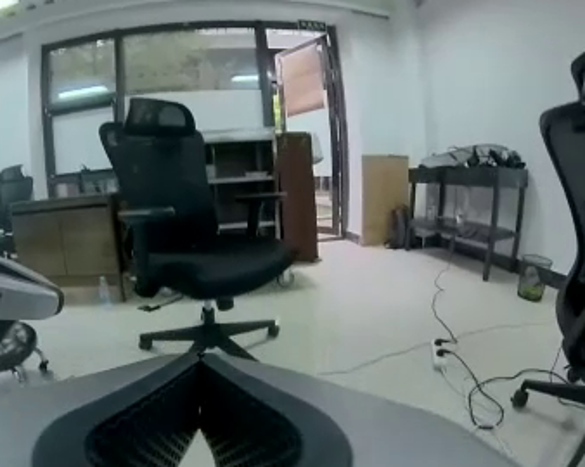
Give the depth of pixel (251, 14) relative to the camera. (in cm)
Roughly 244 centimetres.
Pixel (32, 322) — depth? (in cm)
Roughly 101 centimetres.
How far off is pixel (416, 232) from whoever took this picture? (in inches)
Roughly 117 inches.
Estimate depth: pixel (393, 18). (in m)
Roughly 2.74 metres.
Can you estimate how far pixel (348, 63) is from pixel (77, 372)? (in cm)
Roughly 369 centimetres.
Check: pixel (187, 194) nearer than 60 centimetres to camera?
Nope.
